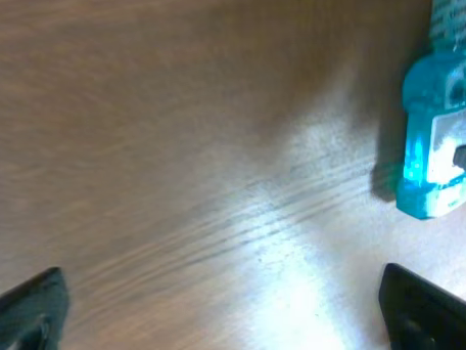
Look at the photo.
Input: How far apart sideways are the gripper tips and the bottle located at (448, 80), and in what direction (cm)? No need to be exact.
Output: Right 16cm
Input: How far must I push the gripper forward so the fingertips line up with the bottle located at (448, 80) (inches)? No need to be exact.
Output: About 7in
